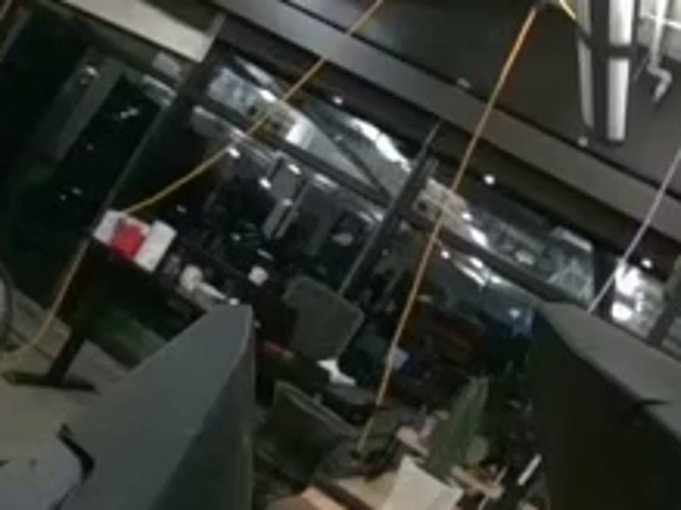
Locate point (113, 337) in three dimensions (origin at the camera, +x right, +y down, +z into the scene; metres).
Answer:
(-1.157, 0.412, 5.117)

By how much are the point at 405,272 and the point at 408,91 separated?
0.98 meters

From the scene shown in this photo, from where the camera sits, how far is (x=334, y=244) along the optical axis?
515.2 centimetres

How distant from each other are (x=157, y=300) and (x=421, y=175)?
4.896 feet

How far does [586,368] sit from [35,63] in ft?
19.52

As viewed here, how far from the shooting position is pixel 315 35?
548.0cm

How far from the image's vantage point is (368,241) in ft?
16.88

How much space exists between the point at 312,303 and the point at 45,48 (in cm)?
242.9

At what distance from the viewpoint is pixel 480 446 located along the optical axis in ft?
7.68

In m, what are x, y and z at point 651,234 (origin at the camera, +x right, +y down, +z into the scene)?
(1.526, -0.106, 5.009)

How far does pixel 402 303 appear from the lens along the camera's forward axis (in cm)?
507.8

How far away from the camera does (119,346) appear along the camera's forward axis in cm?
513.0

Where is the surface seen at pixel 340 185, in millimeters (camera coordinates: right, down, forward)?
(-6, -369, 5232)

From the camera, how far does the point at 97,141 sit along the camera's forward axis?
545.8cm

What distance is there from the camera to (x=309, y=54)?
215.36 inches

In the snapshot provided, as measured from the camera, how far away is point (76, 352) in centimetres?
507.4
